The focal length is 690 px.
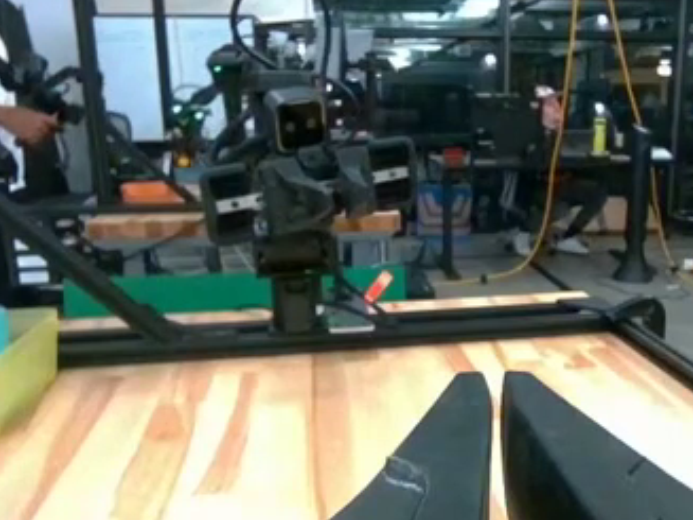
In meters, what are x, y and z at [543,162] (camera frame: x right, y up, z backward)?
(1.256, 0.620, -4.277)

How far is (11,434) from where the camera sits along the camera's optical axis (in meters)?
0.609

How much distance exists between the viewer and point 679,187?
17.149 feet

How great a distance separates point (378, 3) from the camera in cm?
509.6

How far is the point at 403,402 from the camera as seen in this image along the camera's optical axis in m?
0.628

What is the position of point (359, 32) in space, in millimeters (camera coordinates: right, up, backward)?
(113, 1651, -5131)

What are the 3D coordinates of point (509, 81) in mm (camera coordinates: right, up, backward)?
(1218, 1319, -5044)

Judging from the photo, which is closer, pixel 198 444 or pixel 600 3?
pixel 198 444

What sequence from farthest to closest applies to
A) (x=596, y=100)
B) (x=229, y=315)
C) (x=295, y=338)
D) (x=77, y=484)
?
(x=596, y=100) > (x=229, y=315) > (x=295, y=338) > (x=77, y=484)

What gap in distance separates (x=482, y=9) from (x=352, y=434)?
5010mm

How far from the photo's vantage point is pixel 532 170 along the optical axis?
169.90 inches

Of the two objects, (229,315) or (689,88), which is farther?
(689,88)

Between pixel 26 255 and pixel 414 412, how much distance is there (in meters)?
1.597

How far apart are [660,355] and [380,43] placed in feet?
15.556

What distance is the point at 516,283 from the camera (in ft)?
14.037

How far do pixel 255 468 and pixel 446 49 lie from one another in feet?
16.153

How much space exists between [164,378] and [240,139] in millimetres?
252

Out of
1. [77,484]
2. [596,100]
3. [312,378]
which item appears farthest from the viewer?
[596,100]

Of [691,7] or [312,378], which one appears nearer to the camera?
[312,378]

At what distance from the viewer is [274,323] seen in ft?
2.597

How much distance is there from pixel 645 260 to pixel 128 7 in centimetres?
391.9

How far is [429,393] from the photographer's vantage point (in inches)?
25.25

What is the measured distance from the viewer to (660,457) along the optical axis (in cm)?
49.3
